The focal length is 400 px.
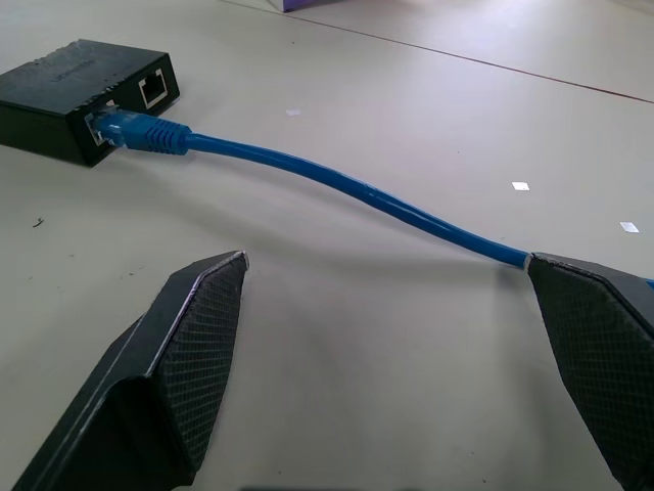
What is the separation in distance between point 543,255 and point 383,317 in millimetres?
40

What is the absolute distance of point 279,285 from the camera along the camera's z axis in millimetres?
106

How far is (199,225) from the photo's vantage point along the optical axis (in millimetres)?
120

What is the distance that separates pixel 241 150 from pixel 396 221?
0.05m

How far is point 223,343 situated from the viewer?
0.267 feet

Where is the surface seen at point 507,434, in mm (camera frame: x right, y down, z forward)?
(39, 40, 84)

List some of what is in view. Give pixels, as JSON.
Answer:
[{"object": "blue Ethernet cable", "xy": [337, 184]}]

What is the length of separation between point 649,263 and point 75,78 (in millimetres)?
197

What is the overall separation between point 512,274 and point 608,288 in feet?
0.13

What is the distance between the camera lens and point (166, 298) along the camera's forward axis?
0.07 m

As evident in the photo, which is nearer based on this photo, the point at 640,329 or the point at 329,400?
the point at 640,329

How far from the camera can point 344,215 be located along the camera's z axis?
0.12 metres

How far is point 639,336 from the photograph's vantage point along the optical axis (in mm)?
62

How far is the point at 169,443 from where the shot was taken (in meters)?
0.06

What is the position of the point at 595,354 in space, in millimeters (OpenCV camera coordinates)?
(49, 20, 71)

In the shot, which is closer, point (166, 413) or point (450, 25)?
point (166, 413)

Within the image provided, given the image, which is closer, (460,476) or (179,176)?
(460,476)

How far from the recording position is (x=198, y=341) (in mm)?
70
